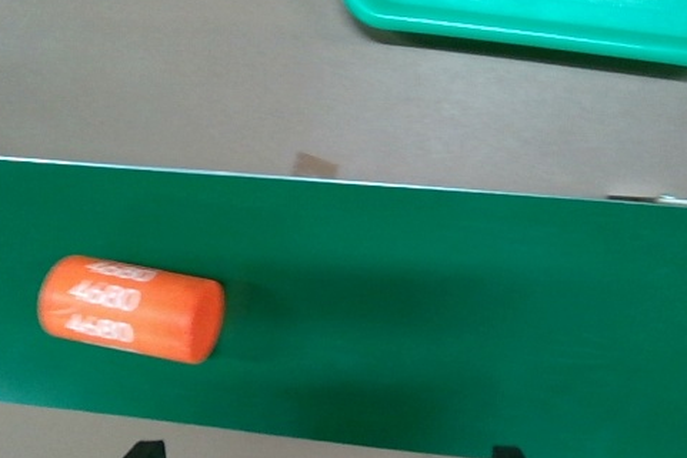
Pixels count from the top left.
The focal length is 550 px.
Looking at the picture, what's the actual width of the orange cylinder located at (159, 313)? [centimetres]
approximately 4.3 cm
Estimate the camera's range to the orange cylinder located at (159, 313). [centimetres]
approximately 28.1 cm
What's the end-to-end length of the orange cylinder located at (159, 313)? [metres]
approximately 0.096 m
